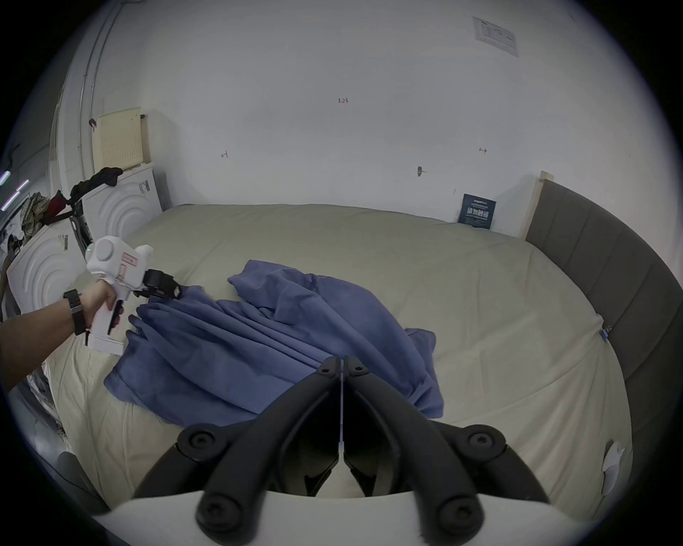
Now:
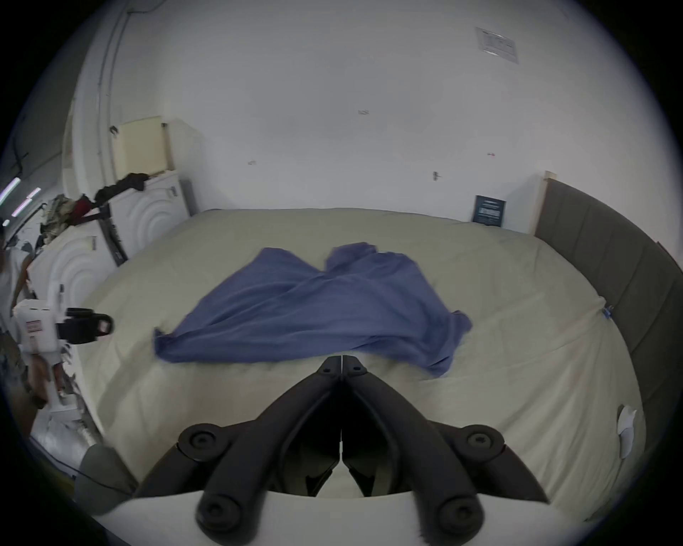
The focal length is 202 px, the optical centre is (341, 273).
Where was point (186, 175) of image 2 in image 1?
[161, 168]
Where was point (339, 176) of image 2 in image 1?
[313, 169]
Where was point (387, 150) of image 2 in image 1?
[367, 142]
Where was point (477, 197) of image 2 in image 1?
[465, 196]
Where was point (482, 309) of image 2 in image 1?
[462, 335]
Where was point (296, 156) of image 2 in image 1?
[269, 148]
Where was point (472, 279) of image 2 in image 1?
[453, 295]
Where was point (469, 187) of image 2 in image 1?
[456, 186]
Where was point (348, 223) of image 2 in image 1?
[318, 222]
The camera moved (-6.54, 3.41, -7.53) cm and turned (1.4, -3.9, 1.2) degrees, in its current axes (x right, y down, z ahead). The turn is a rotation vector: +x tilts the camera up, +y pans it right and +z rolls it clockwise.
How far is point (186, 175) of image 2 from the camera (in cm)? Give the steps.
Same point in image 1: (161, 168)
Lens distortion: too large to triangulate
Depth by eye: about 111.5 cm
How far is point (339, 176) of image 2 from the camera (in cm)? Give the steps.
Same point in image 1: (313, 169)
Lens distortion: too large to triangulate
Depth by eye: about 92.6 cm
